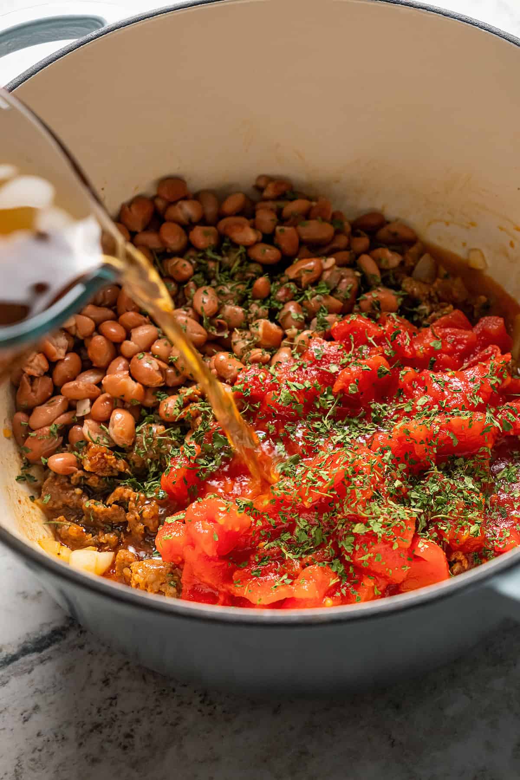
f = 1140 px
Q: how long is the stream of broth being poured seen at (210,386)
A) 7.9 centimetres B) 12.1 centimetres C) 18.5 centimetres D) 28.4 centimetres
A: B) 12.1 centimetres
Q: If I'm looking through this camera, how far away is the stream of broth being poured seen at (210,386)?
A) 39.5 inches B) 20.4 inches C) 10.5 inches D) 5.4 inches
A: B) 20.4 inches
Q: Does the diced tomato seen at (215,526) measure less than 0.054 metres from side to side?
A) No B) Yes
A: B) Yes
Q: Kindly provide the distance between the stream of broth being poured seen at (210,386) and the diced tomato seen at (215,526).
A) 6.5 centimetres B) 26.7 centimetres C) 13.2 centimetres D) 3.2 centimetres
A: A) 6.5 centimetres
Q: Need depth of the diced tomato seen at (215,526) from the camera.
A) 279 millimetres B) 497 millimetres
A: B) 497 millimetres
